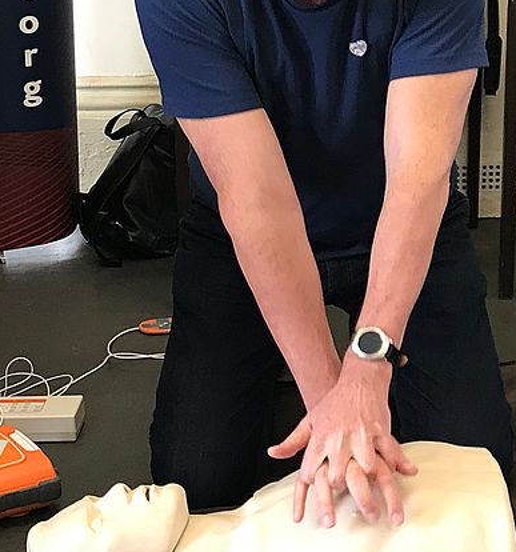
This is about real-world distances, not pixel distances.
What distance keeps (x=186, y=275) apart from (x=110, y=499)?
0.52 meters

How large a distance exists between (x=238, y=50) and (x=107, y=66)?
5.83 feet

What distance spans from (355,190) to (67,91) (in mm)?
1235

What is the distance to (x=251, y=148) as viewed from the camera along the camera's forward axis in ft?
5.70

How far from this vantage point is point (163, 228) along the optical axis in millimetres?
3251

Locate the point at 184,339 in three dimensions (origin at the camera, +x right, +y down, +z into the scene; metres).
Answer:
(-0.11, 0.09, 2.11)

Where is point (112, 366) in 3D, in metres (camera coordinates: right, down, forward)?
(-0.27, 0.17, 2.67)

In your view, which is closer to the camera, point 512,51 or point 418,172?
point 418,172

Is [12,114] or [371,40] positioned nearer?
[371,40]

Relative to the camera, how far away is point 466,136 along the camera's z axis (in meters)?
3.46

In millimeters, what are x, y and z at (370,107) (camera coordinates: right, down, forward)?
(149, -225, 1905)

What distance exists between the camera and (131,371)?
2.64 metres

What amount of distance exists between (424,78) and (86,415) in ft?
3.25

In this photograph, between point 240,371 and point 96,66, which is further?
point 96,66

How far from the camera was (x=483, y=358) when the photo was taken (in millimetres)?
2063

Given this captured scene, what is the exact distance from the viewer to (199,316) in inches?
82.7

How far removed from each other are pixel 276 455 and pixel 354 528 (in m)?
0.12

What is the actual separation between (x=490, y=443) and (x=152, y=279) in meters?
1.26

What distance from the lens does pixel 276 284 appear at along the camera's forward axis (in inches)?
68.8

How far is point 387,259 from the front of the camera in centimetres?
174

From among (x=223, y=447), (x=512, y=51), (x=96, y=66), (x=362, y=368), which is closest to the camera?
(x=362, y=368)

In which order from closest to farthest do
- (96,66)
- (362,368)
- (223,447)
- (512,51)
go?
(362,368) → (223,447) → (512,51) → (96,66)

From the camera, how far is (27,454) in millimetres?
2133
